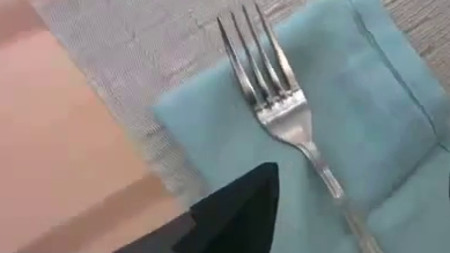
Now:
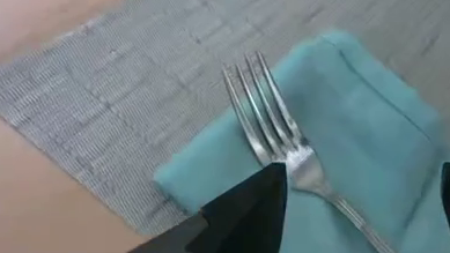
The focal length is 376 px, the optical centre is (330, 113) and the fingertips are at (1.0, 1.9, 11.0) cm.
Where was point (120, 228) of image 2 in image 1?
[123, 140]
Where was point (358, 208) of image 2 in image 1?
[339, 173]
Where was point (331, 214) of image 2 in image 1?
[305, 170]
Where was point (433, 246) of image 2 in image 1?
[410, 224]
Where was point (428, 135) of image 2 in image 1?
[428, 113]
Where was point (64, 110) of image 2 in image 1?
[99, 34]
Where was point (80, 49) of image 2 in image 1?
out of view
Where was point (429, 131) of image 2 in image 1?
[430, 109]
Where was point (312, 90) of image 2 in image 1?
[318, 45]
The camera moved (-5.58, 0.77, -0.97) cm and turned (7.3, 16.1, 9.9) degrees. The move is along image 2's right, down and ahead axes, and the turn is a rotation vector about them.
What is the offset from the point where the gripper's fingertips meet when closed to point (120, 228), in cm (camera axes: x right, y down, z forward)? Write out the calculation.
In image 1: (123, 140)
Lens distortion: small
With the camera's turn undone = (123, 140) rotated by (-7.3, -16.1, -9.9) degrees = (-38, 257)
Disparity in x = -38 - 120 = -158 px
Pixels from centre = -38 - 330 = -368 px
Depth = (focal length * move right - pixels from centre * move ahead) / disparity = (376 * (-5.58) - (-368) * (-0.97)) / (-158) = (-2098.08 - 356.96) / (-158) = -2455.04 / (-158) = 15.5 cm
Right of the camera = (x - centre x) * depth / focal length = (120 - 330) * 15.5 / 376 = -8.7 cm
Down from the camera = (y - centre y) * depth / focal length = (228 - 113) * 15.5 / 376 = 4.7 cm
From the fingertips = (right, down, depth) - fingertips = (-8.7, 4.7, 15.5) - (1.0, 1.9, 11.0) = (-9.7, 2.8, 4.5) cm
Between the fingers? no
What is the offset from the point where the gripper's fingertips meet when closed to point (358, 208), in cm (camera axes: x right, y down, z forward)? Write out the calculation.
In image 1: (339, 173)
Lens distortion: small
With the camera's turn undone = (339, 173) rotated by (-7.3, -16.1, -9.9) degrees = (246, 233)
Disparity in x = 246 - 358 = -112 px
Pixels from centre = 246 - 330 = -84 px
Depth = (focal length * move right - pixels from centre * move ahead) / disparity = (376 * (-5.58) - (-84) * (-0.97)) / (-112) = (-2098.08 - 81.48) / (-112) = -2179.56 / (-112) = 19.5 cm
Right of the camera = (x - centre x) * depth / focal length = (358 - 330) * 19.5 / 376 = 1.5 cm
Down from the camera = (y - centre y) * depth / focal length = (208 - 113) * 19.5 / 376 = 4.9 cm
From the fingertips = (right, down, depth) - fingertips = (1.5, 4.9, 19.5) - (1.0, 1.9, 11.0) = (0.5, 3.0, 8.5) cm
Between the fingers? no
